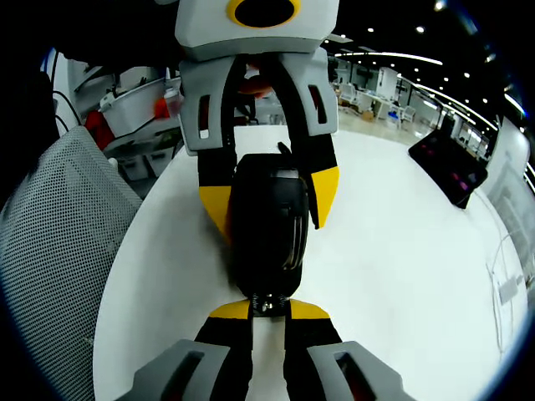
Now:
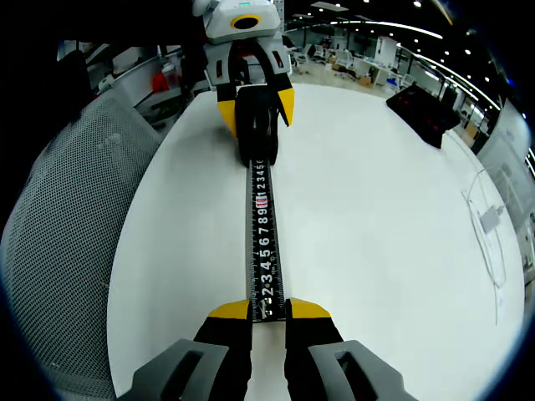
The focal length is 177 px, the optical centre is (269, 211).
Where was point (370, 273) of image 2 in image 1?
out of view
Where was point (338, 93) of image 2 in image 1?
[359, 143]
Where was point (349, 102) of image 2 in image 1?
[374, 155]
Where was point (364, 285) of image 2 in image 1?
out of view
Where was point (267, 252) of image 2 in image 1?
out of view
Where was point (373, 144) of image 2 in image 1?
[410, 226]
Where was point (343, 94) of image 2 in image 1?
[365, 143]
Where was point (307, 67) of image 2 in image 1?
hidden
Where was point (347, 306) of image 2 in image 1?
out of view
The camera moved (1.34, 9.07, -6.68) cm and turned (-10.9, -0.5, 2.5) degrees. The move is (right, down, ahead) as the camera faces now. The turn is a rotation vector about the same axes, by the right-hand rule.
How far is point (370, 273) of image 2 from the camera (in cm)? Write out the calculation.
Match in image 1: out of view, so can't triangulate
Depth by eye: about 13.6 cm
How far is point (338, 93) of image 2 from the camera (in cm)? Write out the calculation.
Match in image 1: (359, 143)
Lens distortion: too large to triangulate
Depth by eye: about 37.6 cm
